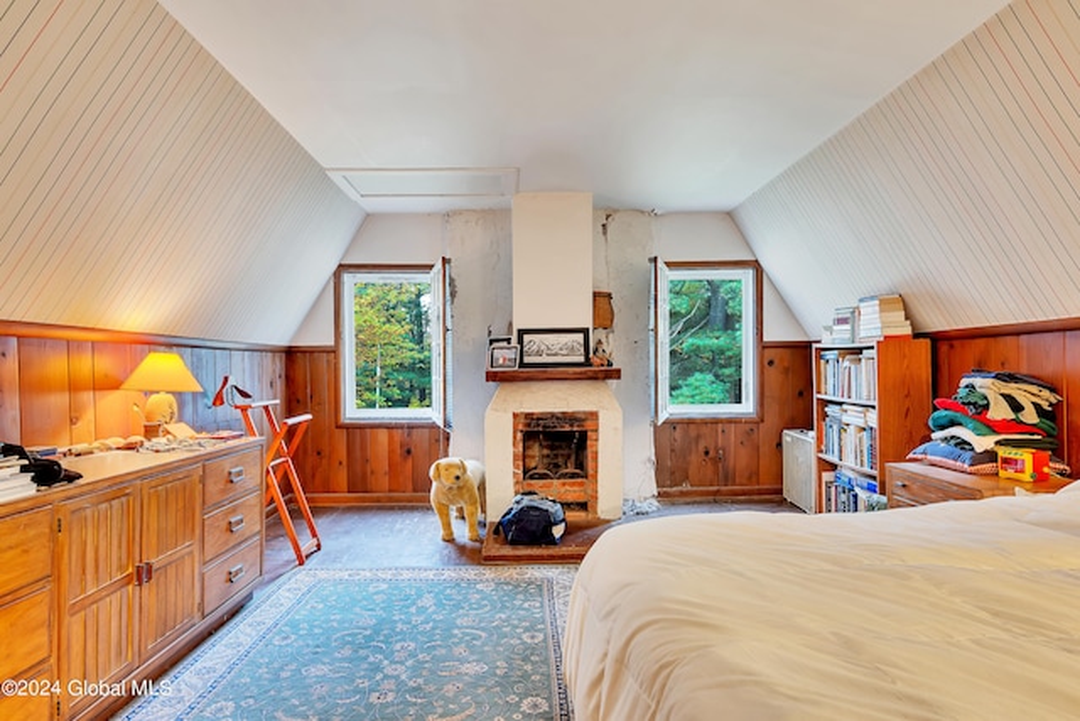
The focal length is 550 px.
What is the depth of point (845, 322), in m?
3.77
